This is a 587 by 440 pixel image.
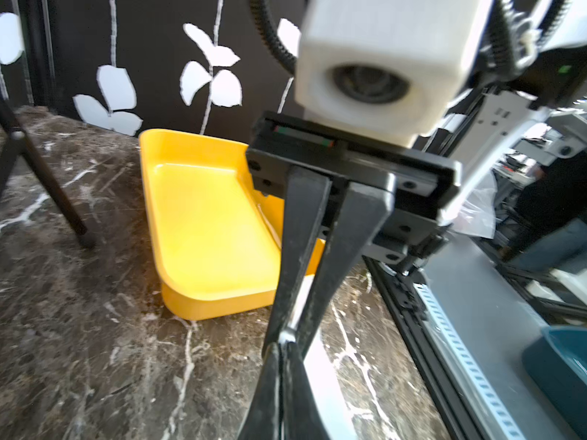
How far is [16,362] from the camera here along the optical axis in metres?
0.204

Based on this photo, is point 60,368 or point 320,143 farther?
point 60,368

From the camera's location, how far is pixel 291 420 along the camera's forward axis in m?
0.063

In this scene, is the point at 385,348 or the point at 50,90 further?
the point at 50,90

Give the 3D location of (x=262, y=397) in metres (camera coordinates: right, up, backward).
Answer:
(-0.009, -0.046, -0.069)

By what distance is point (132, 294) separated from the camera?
28.8 cm

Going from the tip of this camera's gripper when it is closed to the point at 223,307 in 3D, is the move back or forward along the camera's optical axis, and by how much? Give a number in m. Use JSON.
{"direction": "forward", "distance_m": 0.180}

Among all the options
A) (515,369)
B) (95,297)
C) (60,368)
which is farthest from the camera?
(515,369)

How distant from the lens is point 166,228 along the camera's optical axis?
37.7 cm

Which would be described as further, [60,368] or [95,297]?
[95,297]

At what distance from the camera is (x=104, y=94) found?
53.4 centimetres

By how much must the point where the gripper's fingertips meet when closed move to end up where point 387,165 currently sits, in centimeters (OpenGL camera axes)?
(4.7, 7.0, -1.4)

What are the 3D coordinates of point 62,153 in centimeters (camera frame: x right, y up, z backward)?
(-40.5, 10.9, -40.2)

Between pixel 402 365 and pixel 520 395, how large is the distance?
0.229 metres

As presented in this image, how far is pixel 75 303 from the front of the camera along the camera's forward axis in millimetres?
256

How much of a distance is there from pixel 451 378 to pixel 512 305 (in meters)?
0.401

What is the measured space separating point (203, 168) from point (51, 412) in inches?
16.81

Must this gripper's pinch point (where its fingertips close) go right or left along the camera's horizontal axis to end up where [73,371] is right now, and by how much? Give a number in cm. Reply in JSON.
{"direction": "left", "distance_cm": 19.7}

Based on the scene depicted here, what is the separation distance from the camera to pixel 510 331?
57.4 cm

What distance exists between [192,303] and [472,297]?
644 millimetres

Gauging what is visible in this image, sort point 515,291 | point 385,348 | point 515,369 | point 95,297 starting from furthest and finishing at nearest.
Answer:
point 515,291 → point 515,369 → point 385,348 → point 95,297

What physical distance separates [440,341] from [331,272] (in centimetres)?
46.7

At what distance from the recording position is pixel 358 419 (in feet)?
0.987

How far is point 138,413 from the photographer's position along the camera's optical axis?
0.218 metres

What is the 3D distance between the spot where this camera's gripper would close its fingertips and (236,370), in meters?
0.222

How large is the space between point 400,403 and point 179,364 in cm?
28.4

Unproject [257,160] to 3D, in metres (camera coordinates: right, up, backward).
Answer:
(-0.017, 0.026, -0.111)
